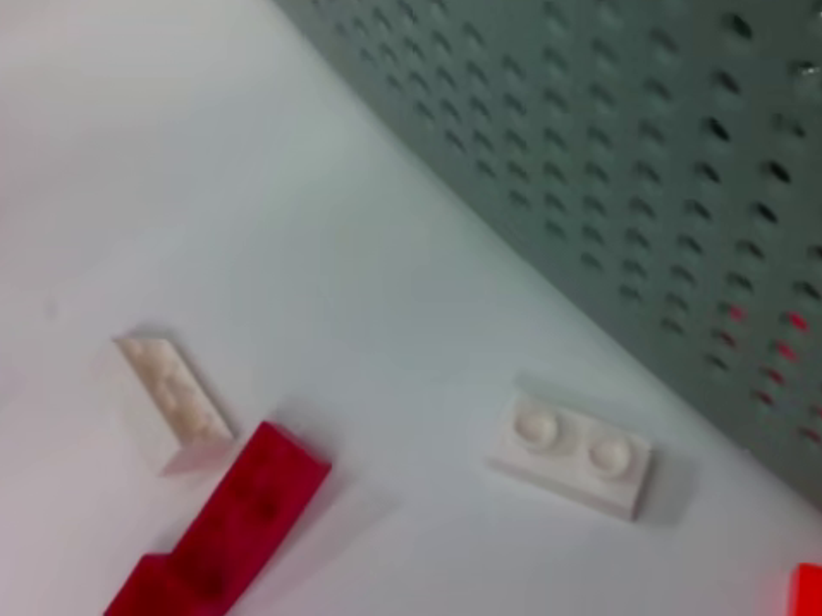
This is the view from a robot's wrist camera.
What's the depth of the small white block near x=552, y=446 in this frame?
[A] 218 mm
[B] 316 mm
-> A
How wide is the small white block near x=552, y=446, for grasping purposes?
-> 17 mm
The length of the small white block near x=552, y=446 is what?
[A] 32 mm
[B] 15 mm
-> A
